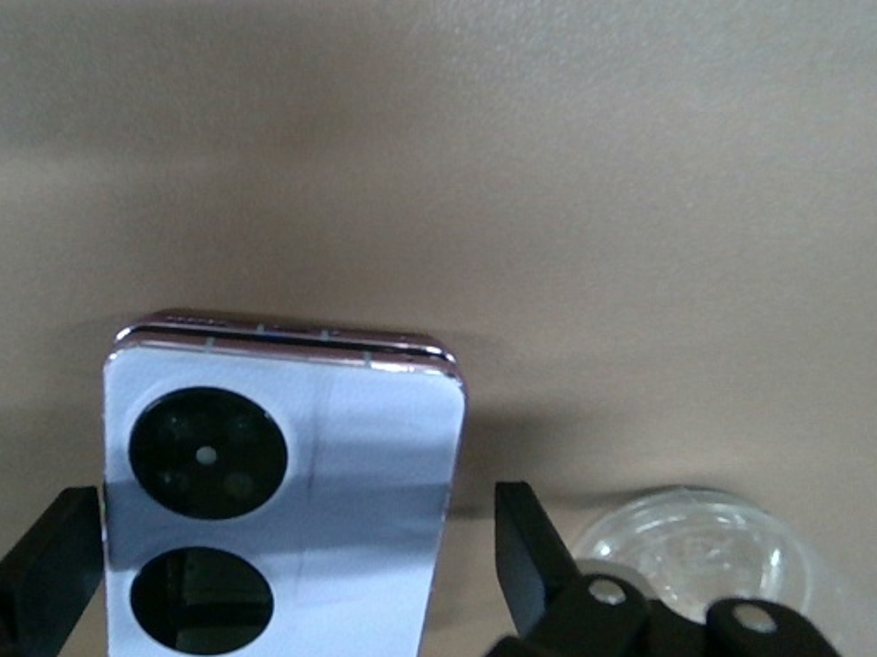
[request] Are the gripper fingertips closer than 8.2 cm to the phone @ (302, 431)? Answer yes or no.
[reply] Yes.
